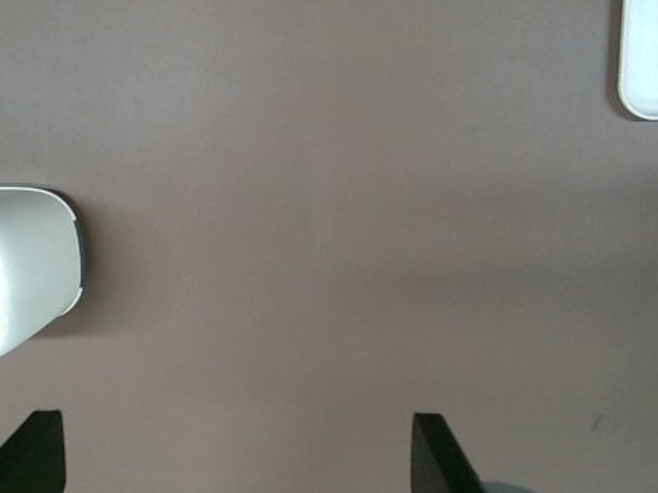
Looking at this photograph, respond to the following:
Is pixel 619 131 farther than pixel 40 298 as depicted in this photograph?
Yes

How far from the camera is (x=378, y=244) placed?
1.981 feet

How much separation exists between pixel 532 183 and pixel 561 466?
30.8 cm

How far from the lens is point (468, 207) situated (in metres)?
0.601

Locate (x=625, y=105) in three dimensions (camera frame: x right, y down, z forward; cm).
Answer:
(27.9, -13.4, 57.8)

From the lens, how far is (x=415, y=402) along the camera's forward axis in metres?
0.638

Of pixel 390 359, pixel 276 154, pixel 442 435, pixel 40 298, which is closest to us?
pixel 442 435

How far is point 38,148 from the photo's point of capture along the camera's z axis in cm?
56.6

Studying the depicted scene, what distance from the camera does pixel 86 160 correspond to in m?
0.571

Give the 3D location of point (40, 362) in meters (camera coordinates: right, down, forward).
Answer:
(-0.309, 0.125, 0.609)

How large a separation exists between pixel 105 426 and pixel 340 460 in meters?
0.257

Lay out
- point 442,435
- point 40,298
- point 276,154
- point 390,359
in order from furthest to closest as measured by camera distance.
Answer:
1. point 390,359
2. point 276,154
3. point 40,298
4. point 442,435

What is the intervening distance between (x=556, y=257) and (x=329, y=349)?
0.247 meters

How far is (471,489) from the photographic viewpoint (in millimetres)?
120

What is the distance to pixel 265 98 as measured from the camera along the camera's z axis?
56.9 centimetres

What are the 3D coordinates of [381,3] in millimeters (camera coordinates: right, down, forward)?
(49, -231, 559)

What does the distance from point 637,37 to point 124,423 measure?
0.644m

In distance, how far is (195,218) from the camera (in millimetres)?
588

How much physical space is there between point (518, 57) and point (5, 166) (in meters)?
0.519

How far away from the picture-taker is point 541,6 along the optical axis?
0.568 metres

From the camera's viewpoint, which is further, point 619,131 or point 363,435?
point 363,435

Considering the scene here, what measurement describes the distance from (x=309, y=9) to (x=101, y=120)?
0.759ft
